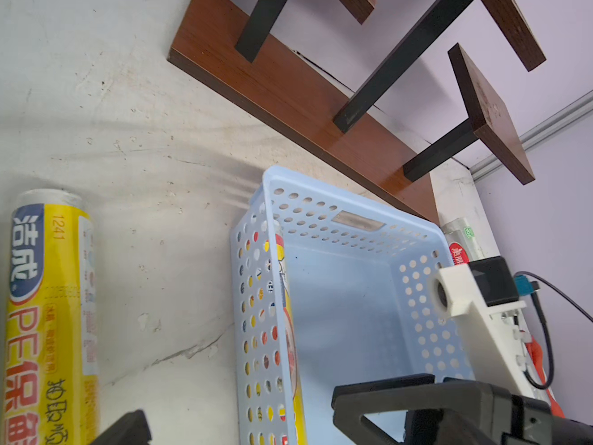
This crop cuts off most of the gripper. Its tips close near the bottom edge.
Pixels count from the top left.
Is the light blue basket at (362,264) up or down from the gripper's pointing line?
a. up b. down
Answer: b.
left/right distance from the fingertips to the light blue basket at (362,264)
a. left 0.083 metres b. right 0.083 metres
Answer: b.
